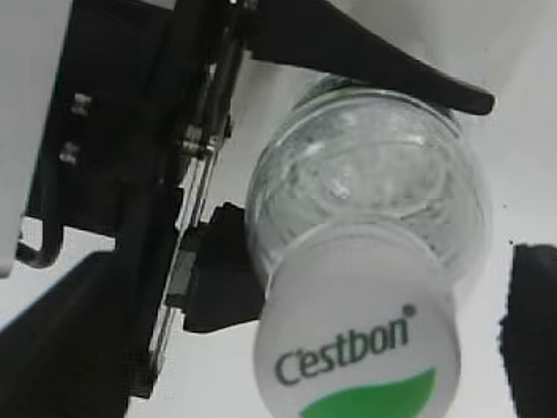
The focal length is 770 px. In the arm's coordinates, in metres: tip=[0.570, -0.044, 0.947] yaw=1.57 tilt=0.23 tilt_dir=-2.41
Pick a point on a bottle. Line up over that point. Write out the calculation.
Bottle: pixel (382, 243)
Spot straight below the gripper: (322, 303)
Gap right in the image ≈ 0.009 m
Gap up in the image ≈ 0.008 m
Image right, in the arm's axes = (cos(yaw), sin(yaw)) = (cos(1.57), sin(1.57)) = (0.001, 1.000)
Image up, in the arm's axes = (-sin(yaw), cos(yaw)) = (-1.000, 0.001)
Move = gap right × image right + gap up × image up = 0.009 × (0.001, 1.000) + 0.008 × (-1.000, 0.001) = (-0.008, 0.009) m
Target = tip + move = (0.570, -0.044) + (-0.008, 0.009) = (0.562, -0.035) m
Length of the move = √((-0.008)² + 0.009²) = 0.012 m
Already lined up (within 0.02 m)? 0.012 < 0.02, so yes
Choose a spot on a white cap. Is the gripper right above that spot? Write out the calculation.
White cap: pixel (358, 355)
Spot straight below the gripper: (322, 303)
Gap right in the image ≈ 0.006 m
Gap up in the image ≈ -0.008 m
Image right, in the arm's axes = (cos(yaw), sin(yaw)) = (cos(1.57), sin(1.57)) = (0.001, 1.000)
Image up, in the arm's axes = (-sin(yaw), cos(yaw)) = (-1.000, 0.001)
Move = gap right × image right + gap up × image up = 0.006 × (0.001, 1.000) + (-0.008) × (-1.000, 0.001) = (0.008, 0.006) m
Target = tip + move = (0.570, -0.044) + (0.008, 0.006) = (0.578, -0.038) m
Length of the move = √(0.008² + 0.006²) = 0.010 m
Lined up (within 0.02 m)? 0.010 < 0.02, so yes
